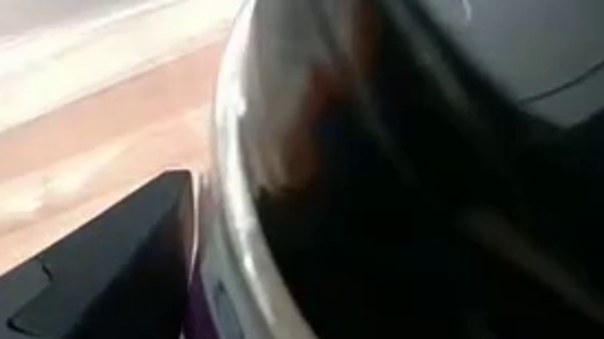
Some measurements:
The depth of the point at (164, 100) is 0.187 metres.
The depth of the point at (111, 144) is 0.179 metres.
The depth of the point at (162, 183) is 0.102 metres.
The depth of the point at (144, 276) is 0.079 metres.
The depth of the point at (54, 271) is 0.074 metres.
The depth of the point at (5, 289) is 0.070 metres.
